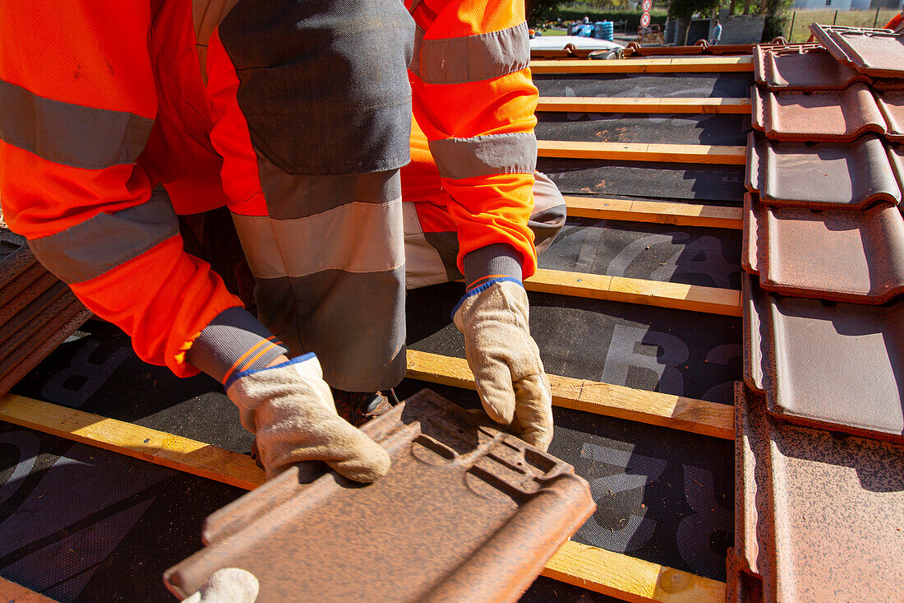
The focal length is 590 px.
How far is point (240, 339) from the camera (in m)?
0.639
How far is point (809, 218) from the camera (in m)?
0.916
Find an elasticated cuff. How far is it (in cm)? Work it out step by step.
Position in the image: (233, 345)
Opposite edges: (187, 353), (281, 341)
Apparent span = √((281 - 187)² + (353 - 341)²) = 95 px
Real span ≈ 10.2 cm
Depth = focal length × real span / apparent span = 590 × 10.2 / 95 = 63.3 cm
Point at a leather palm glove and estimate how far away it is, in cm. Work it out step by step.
Position in the image: (506, 358)
Opposite edges: (481, 281), (537, 447)
Apparent span = √((537 - 481)² + (447 - 281)²) = 175 px
Real span ≈ 20.7 cm
Depth = focal length × real span / apparent span = 590 × 20.7 / 175 = 69.8 cm
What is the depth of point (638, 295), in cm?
92.2
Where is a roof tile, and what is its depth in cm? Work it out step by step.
Position in the image: (418, 546)
Opposite edges: (165, 575), (588, 488)
Apparent span = √((588 - 165)² + (575 - 488)²) = 432 px
Real span ≈ 39.7 cm
Depth = focal length × real span / apparent span = 590 × 39.7 / 432 = 54.2 cm
